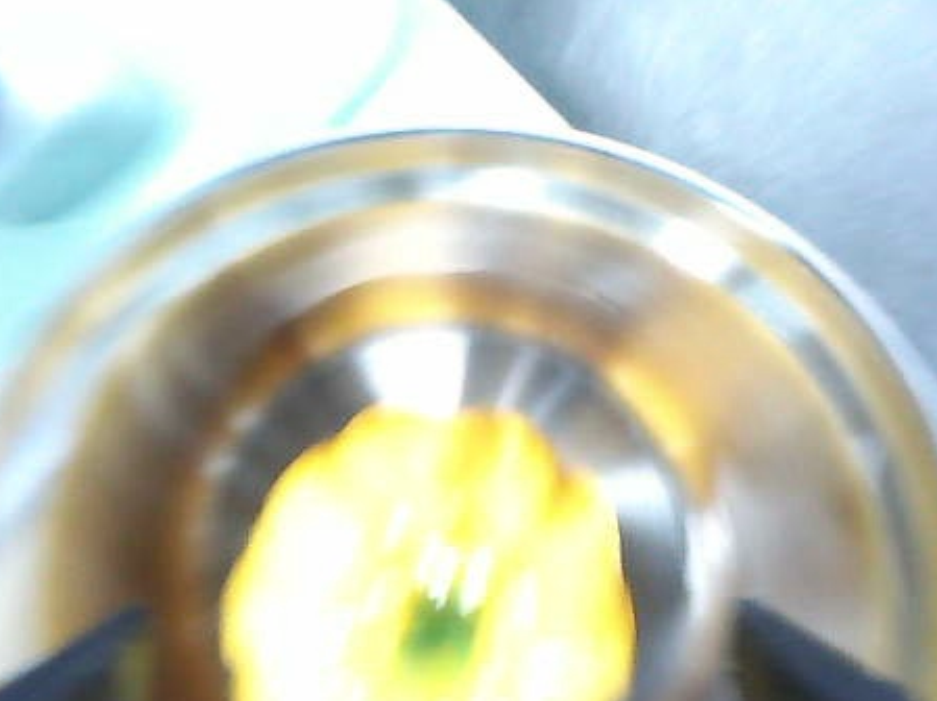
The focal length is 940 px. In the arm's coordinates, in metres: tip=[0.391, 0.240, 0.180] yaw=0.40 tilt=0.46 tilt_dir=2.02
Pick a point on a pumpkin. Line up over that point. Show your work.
Pumpkin: pixel (422, 624)
Where the gripper would land: (446, 598)
Gap right in the image ≈ -0.004 m
Gap up in the image ≈ -0.006 m
Image right, in the arm's axes = (cos(yaw), sin(yaw)) = (cos(0.40), sin(0.40)) = (0.921, 0.389)
Image up, in the arm's axes = (-sin(yaw), cos(yaw)) = (-0.389, 0.921)
Move = gap right × image right + gap up × image up = -0.004 × (0.921, 0.389) + (-0.006) × (-0.389, 0.921) = (-0.001, -0.007) m
Target = tip + move = (0.391, 0.240) + (-0.001, -0.007) = (0.390, 0.233) m
Distance to move = √((-0.001)² + (-0.007)²) = 0.007 m
Lined up already (within 0.02 m)? 0.007 < 0.02, so yes
